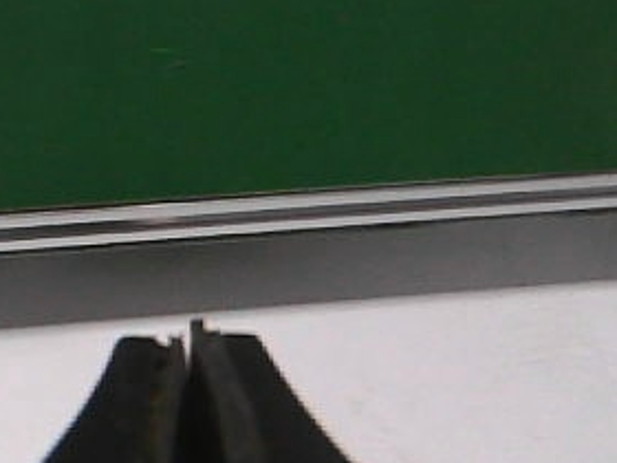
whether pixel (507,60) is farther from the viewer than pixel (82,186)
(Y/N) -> Y
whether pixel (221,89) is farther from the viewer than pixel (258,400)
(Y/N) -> Y
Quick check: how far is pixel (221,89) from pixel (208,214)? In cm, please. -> Pixel (221,89) and pixel (208,214) are 5.1 centimetres apart.
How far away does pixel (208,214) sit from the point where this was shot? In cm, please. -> The estimated depth of pixel (208,214) from the camera is 34.8 centimetres.
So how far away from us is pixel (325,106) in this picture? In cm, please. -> Looking through the camera, pixel (325,106) is about 37.6 centimetres away.
